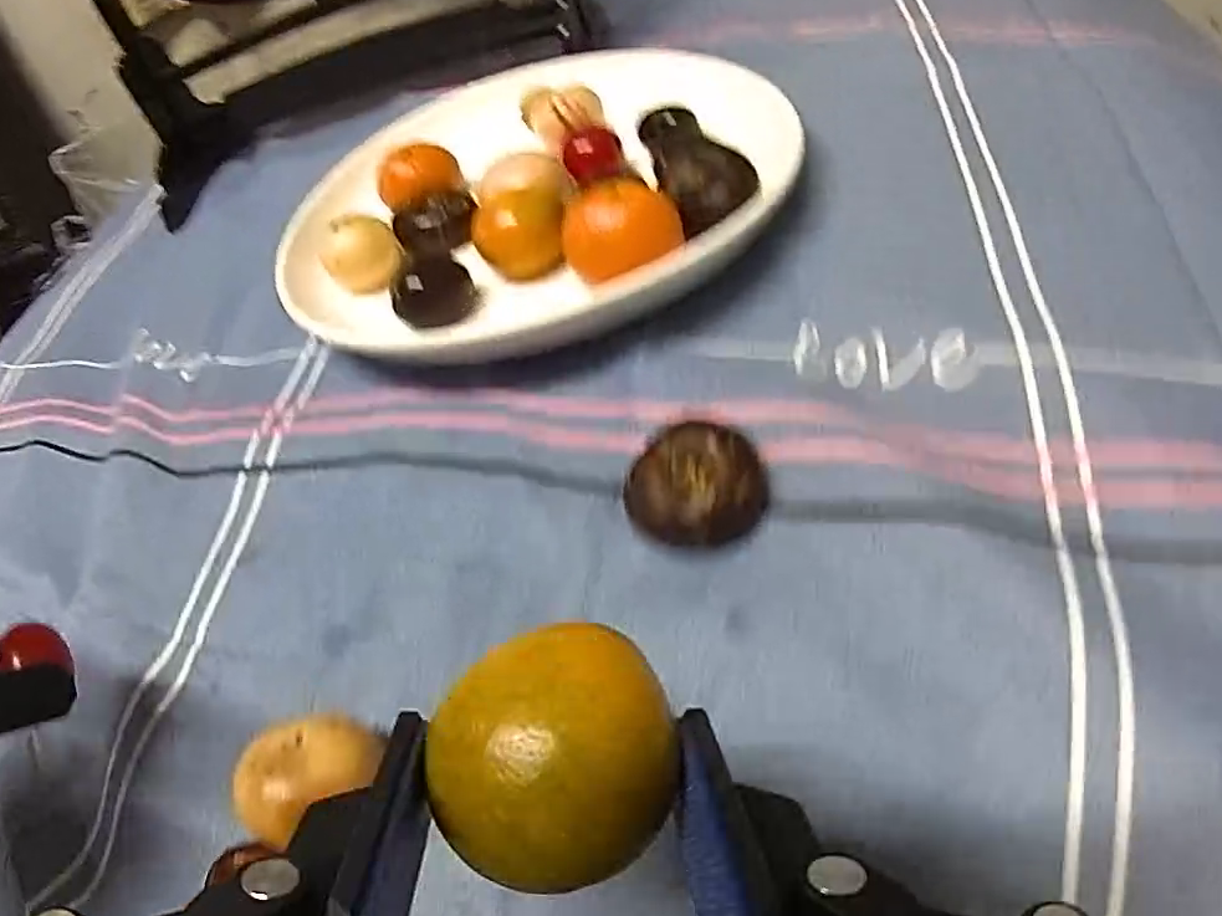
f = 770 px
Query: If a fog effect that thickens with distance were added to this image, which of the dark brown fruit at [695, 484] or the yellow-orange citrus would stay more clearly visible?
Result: the yellow-orange citrus
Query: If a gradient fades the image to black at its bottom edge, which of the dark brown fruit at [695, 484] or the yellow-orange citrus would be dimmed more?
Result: the yellow-orange citrus
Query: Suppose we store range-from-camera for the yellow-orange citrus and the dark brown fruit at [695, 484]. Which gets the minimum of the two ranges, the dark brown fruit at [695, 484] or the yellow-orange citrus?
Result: the yellow-orange citrus
